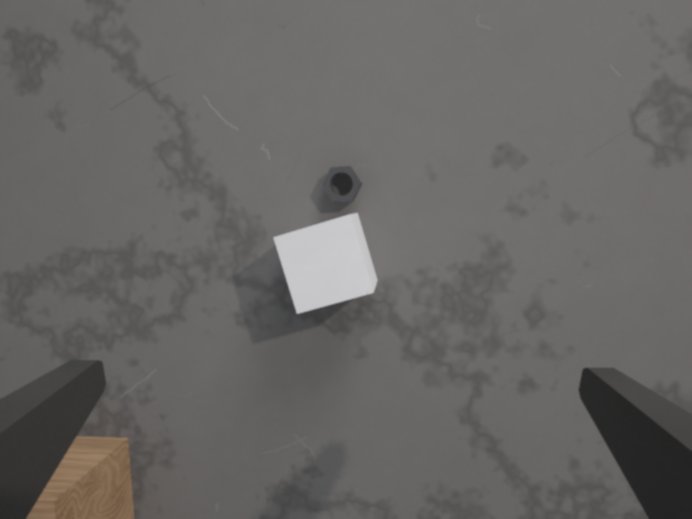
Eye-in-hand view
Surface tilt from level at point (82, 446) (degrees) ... 90
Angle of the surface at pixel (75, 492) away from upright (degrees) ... 0
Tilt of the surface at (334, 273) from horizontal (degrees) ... 0
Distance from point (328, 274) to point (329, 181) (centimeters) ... 3.8
